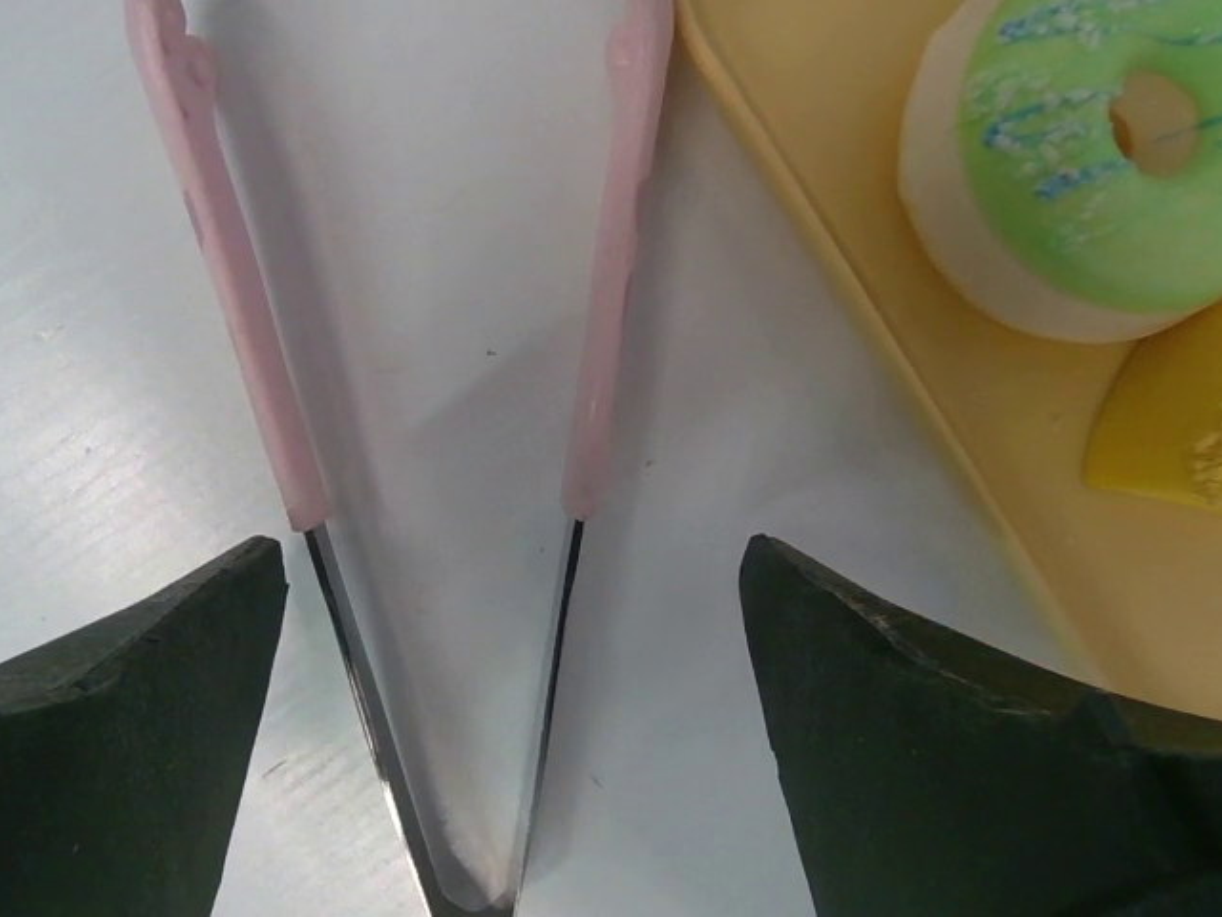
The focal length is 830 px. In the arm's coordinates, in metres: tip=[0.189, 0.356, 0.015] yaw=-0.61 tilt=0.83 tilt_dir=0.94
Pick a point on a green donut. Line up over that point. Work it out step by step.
Green donut: at (1148, 243)
Where the gripper would land: (512, 542)
Offset right in the image: about 0.101 m
Offset up in the image: about 0.052 m
Image right, in the arm's axes = (cos(yaw), sin(yaw)) = (cos(-0.61), sin(-0.61)) = (0.820, -0.573)
Image up, in the arm's axes = (-sin(yaw), cos(yaw)) = (0.573, 0.820)
Move = offset right * image right + offset up * image up = 0.101 * (0.820, -0.573) + 0.052 * (0.573, 0.820) = (0.113, -0.015) m
Target = tip + move = (0.189, 0.356) + (0.113, -0.015) = (0.302, 0.341) m
Distance to move = sqrt(0.113^2 + (-0.015)^2) = 0.114 m
Lined up before the move (within 0.02 m)? 0.114 >= 0.02, so no
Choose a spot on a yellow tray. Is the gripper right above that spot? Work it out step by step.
Yellow tray: at (1180, 591)
Where the gripper would land: (512, 542)
Offset right in the image: about 0.136 m
Offset up in the image: about -0.011 m
Image right, in the arm's axes = (cos(yaw), sin(yaw)) = (cos(-0.61), sin(-0.61)) = (0.820, -0.573)
Image up, in the arm's axes = (-sin(yaw), cos(yaw)) = (0.573, 0.820)
Move = offset right * image right + offset up * image up = 0.136 * (0.820, -0.573) + (-0.011) * (0.573, 0.820) = (0.105, -0.087) m
Target = tip + move = (0.189, 0.356) + (0.105, -0.087) = (0.294, 0.269) m
Distance to move = sqrt(0.105^2 + (-0.087)^2) = 0.136 m
Lined up (within 0.02 m)? 0.136 >= 0.02, so no
